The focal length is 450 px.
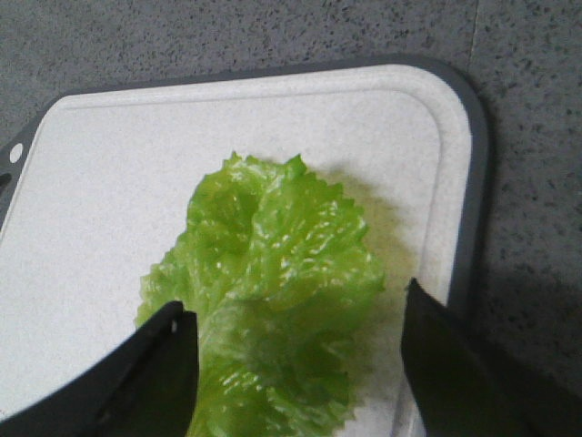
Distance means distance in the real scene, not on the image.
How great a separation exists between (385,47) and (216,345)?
137mm

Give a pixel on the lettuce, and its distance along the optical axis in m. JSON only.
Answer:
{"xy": [269, 309], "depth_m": 0.146}

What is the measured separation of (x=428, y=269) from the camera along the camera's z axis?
0.487 ft

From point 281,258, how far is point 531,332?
79 millimetres

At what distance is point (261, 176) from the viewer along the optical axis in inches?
7.40

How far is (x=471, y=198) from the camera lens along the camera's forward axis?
0.150 metres

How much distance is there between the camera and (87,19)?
0.341 metres

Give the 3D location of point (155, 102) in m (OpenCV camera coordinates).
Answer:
(-0.075, -0.060, 0.257)

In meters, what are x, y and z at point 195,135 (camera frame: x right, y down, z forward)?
(-0.047, -0.037, 0.231)

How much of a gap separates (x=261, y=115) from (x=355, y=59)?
49mm

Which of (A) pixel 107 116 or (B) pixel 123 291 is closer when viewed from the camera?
(B) pixel 123 291

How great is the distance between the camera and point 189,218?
193 millimetres

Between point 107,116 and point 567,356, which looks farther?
point 107,116

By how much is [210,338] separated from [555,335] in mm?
110

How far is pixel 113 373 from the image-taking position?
0.261 ft

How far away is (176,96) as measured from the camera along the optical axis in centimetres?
24.7

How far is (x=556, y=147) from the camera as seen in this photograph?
0.480ft

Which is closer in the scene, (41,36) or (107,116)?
(107,116)
